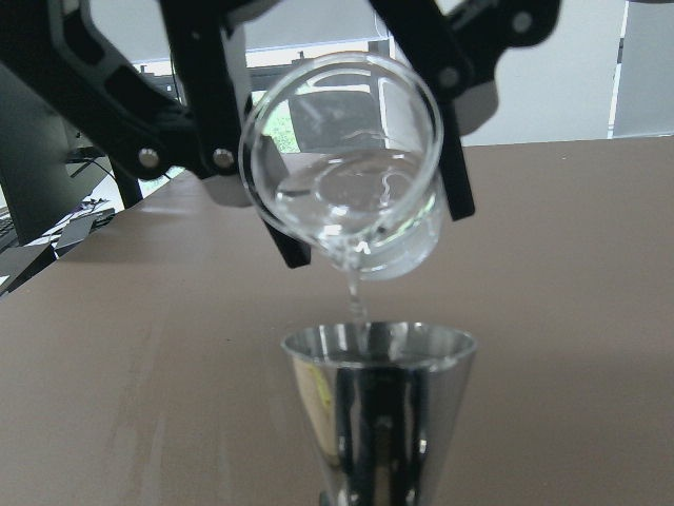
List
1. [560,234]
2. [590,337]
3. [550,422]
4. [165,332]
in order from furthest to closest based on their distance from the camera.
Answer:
[560,234], [165,332], [590,337], [550,422]

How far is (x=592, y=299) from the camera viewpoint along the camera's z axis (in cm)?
52.5

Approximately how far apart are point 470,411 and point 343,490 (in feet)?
1.011

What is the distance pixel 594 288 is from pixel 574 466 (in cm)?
26.4

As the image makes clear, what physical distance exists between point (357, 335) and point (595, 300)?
0.469m

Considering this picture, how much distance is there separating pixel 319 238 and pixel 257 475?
0.291 m

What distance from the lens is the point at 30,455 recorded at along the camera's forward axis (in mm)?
391

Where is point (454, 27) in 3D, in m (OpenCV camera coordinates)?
(0.026, -0.051, 0.109)

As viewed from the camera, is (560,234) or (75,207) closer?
(560,234)

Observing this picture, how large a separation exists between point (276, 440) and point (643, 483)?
10.20 inches

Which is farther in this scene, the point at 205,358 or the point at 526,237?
the point at 526,237

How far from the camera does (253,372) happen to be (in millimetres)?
464

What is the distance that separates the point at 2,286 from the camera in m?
0.755

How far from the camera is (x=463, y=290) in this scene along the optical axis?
0.566 metres

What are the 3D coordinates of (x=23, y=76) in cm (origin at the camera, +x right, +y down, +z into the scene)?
(-6.8, -3.9, 10.6)

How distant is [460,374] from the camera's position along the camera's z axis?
11.4 centimetres

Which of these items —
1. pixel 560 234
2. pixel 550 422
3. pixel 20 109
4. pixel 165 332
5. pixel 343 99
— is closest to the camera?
pixel 343 99

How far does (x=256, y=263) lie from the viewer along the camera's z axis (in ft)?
2.233

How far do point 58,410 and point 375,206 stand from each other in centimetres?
43.8

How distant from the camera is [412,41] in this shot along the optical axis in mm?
111

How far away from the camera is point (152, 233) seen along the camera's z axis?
32.16 inches

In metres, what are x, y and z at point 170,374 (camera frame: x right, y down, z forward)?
(-0.161, 0.114, 0.471)

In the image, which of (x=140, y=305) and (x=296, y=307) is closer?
(x=296, y=307)
